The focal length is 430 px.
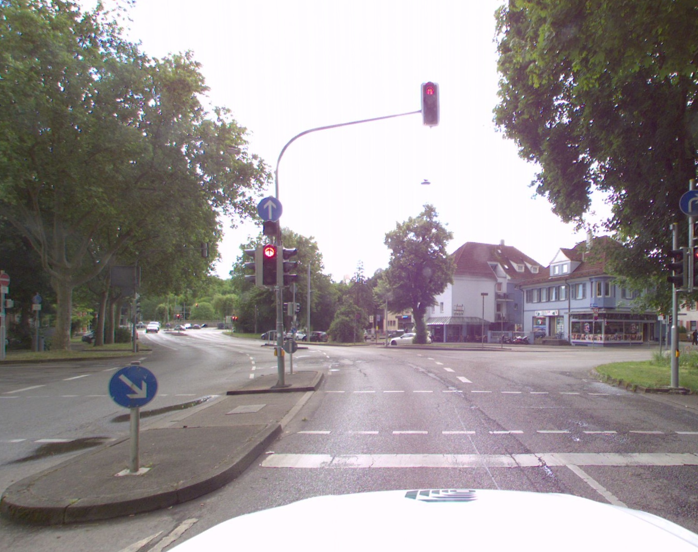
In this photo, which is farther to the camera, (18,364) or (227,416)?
(18,364)

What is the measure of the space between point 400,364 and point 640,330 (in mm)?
35646

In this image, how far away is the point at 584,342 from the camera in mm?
40827

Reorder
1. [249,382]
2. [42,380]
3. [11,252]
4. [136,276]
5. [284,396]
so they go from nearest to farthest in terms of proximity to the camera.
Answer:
[284,396], [249,382], [42,380], [136,276], [11,252]

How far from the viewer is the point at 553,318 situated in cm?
4626

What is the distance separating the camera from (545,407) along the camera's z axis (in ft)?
24.8

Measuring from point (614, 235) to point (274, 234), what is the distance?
43.5 ft

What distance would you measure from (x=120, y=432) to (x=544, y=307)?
48020 mm

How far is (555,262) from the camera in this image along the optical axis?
46.7m

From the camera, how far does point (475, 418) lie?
22.0ft

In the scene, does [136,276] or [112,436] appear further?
[136,276]

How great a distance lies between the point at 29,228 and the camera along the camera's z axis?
28.3m

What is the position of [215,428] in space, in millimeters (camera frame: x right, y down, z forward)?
(-1773, 2089, 6278)

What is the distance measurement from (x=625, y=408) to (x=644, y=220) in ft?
28.4

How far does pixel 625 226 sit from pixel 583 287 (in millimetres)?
30403

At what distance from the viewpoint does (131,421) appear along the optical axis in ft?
26.9

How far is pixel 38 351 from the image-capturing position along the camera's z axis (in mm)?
27151

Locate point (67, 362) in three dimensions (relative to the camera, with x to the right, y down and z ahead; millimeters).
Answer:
(-12953, 4201, 23319)

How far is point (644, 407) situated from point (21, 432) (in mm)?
10690

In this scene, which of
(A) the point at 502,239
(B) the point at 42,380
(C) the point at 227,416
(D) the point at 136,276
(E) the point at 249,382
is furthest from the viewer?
(A) the point at 502,239

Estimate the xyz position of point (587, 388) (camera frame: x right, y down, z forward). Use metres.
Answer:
(6.10, 2.82, 9.96)

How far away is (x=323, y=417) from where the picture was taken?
7333 mm
